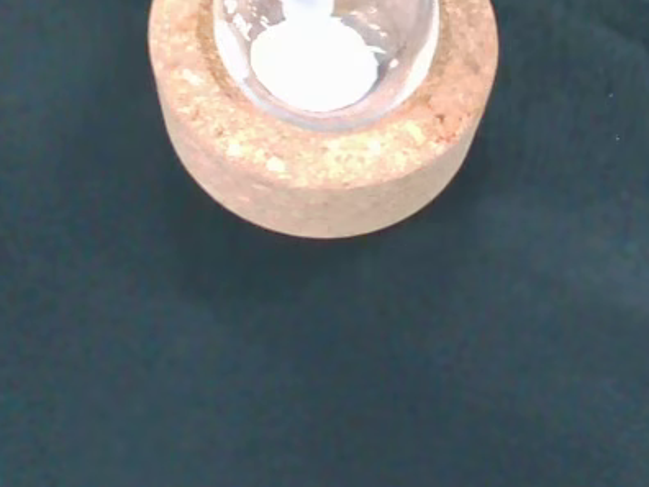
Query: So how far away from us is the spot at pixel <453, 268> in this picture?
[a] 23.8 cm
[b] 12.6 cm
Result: [a]
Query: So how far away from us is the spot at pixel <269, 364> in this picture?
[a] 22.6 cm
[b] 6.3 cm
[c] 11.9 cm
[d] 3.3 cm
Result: [a]
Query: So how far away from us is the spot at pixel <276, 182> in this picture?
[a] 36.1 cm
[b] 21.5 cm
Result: [b]
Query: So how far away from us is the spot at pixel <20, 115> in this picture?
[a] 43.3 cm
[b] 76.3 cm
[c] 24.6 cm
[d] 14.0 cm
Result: [c]
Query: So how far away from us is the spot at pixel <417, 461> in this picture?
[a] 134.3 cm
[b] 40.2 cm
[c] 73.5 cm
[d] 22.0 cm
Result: [d]
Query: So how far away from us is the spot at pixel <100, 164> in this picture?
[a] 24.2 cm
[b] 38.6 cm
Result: [a]
